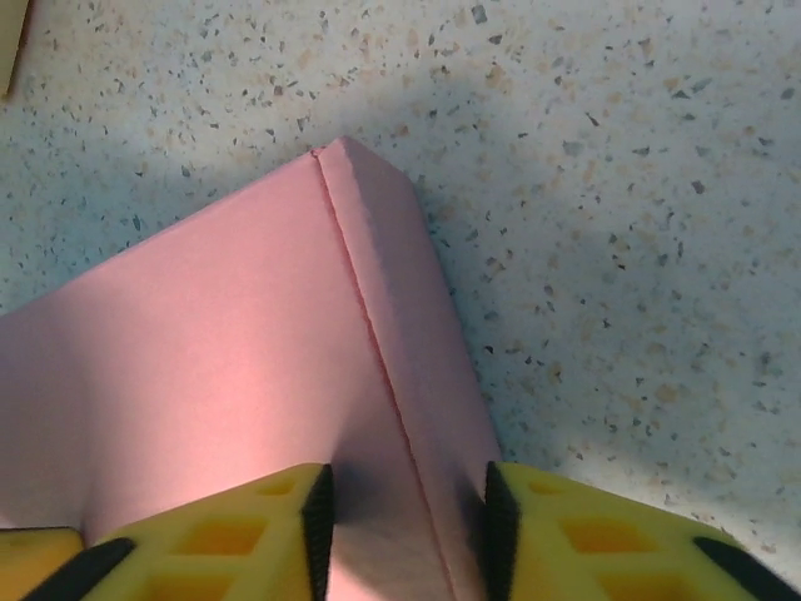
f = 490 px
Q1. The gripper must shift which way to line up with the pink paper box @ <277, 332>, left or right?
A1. Left.

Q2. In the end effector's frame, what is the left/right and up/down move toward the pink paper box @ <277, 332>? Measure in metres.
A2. Left 0.026 m / up 0.025 m.

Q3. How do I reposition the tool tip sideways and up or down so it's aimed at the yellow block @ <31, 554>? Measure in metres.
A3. Left 0.082 m / down 0.023 m.

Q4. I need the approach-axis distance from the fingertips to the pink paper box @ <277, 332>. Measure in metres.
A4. Approx. 0.015 m.

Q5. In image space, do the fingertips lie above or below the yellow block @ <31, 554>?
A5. Above.

